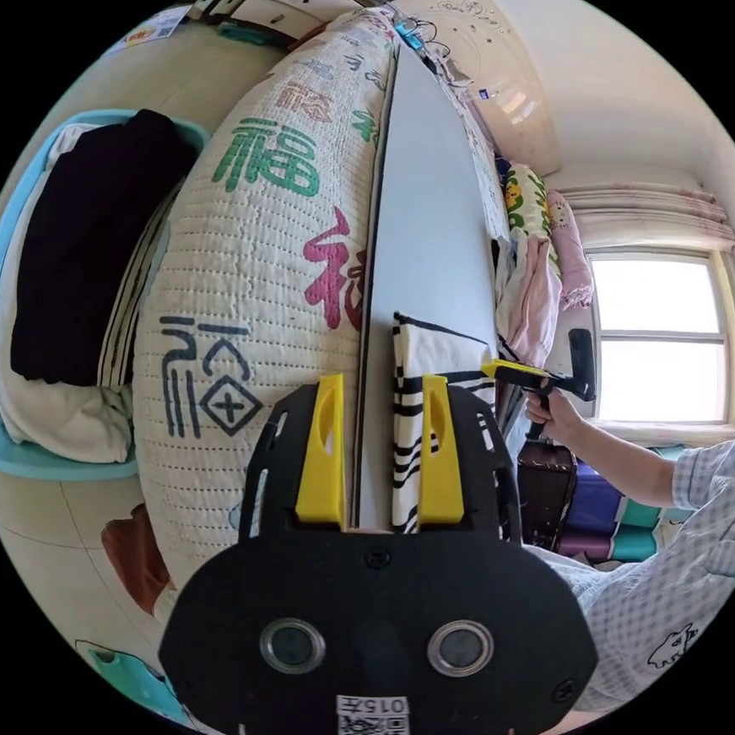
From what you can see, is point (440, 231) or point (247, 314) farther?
point (440, 231)

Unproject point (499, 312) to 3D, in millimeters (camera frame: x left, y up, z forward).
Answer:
(-343, 145, 549)

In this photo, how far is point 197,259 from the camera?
0.13m

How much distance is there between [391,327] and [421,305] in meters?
0.07

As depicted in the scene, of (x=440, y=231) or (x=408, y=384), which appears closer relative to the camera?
(x=408, y=384)

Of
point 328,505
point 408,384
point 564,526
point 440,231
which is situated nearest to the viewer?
point 328,505

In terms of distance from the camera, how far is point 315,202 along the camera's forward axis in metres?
0.18

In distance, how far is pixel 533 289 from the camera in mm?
536

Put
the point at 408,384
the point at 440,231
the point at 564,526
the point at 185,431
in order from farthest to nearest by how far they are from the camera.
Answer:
the point at 564,526 > the point at 440,231 > the point at 408,384 > the point at 185,431

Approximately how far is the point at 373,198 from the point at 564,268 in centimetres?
150.6

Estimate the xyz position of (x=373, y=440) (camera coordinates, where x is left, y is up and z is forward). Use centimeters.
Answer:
(-0.5, -6.2, 19.7)

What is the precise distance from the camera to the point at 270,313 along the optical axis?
0.16m

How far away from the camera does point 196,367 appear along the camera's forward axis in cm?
12.8

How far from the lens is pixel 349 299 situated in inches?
8.34

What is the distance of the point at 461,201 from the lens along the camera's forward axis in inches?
15.58

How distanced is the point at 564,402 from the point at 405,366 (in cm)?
33.0

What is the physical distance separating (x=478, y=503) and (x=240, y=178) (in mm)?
244

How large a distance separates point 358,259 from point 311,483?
20.7 cm

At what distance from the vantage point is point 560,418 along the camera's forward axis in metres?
0.32

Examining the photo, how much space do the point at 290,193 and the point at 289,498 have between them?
0.21m

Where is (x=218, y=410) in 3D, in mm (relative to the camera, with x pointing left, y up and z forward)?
(96, -27, 134)

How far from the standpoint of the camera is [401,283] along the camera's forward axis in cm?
22.6
